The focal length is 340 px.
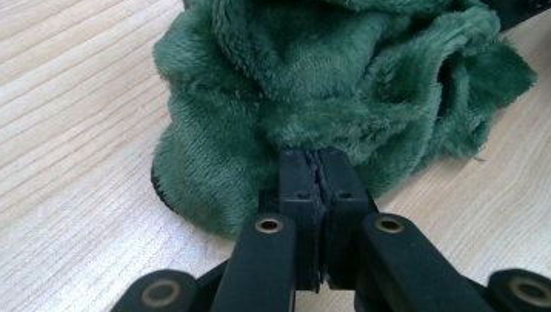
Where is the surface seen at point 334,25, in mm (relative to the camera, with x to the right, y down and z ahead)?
(21, -47, 119)

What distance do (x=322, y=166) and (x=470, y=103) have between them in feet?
0.27

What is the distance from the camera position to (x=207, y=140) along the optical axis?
9.3 centimetres

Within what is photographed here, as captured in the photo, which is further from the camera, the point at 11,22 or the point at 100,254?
the point at 11,22

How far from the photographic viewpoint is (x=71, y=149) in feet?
0.44

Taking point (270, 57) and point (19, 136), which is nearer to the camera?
point (270, 57)

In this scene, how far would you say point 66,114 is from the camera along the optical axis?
0.14 meters

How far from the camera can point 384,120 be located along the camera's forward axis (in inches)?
3.69

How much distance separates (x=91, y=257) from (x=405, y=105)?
119mm

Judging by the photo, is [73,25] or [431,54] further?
[73,25]

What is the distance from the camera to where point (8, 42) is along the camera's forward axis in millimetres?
147

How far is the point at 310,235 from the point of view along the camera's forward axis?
78 millimetres

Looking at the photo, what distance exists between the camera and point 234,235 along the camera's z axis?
0.341ft

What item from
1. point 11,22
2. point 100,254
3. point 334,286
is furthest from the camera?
point 11,22

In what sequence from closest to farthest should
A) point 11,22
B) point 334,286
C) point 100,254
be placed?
point 334,286 < point 100,254 < point 11,22

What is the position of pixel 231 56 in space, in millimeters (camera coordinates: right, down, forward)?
(-12, -28, 92)

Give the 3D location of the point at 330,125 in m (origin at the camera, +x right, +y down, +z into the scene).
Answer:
(0.015, -0.009, 0.095)

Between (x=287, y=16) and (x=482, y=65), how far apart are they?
9.0 cm

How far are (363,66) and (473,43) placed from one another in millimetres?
34

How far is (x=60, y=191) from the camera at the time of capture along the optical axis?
0.419ft

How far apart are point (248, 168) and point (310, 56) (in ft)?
0.13

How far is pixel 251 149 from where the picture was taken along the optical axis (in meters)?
0.10

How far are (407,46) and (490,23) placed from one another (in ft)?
0.08
